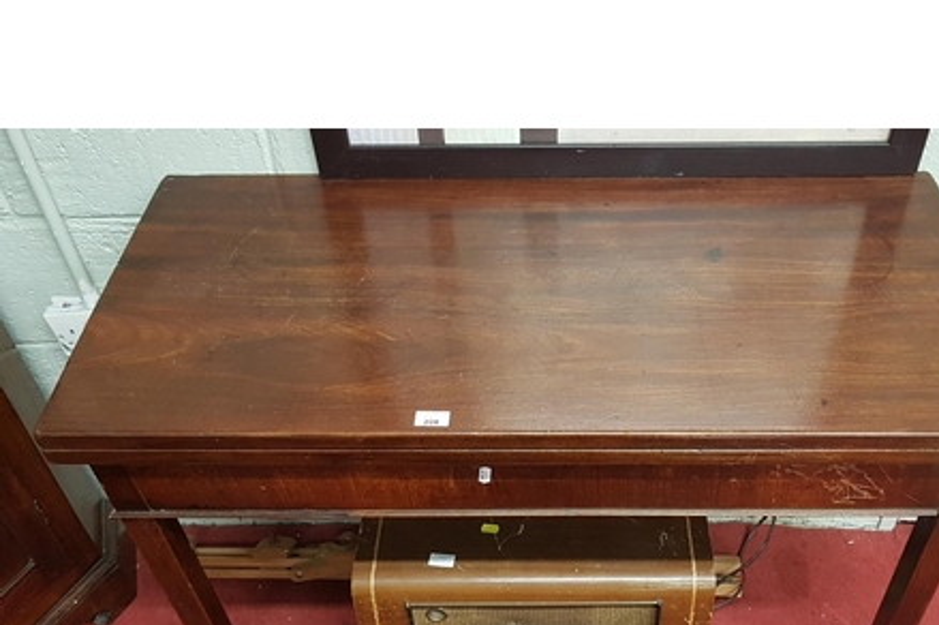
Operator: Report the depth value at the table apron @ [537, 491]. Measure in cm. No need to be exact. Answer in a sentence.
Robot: The distance from the camera to the table apron @ [537, 491] is 160 centimetres.
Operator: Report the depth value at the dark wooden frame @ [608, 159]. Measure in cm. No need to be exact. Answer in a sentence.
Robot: The distance from the camera to the dark wooden frame @ [608, 159] is 182 centimetres.
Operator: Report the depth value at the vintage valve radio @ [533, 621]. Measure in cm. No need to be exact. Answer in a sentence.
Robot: The distance from the camera to the vintage valve radio @ [533, 621] is 186 centimetres.
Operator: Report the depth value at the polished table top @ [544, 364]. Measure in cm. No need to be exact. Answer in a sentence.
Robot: The distance from the camera to the polished table top @ [544, 364] is 159 centimetres.
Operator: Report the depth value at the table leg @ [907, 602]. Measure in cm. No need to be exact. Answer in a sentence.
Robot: The distance from the camera to the table leg @ [907, 602] is 174 centimetres.
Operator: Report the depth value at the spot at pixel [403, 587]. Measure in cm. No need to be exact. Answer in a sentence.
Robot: The distance from the camera to the spot at pixel [403, 587] is 181 centimetres.
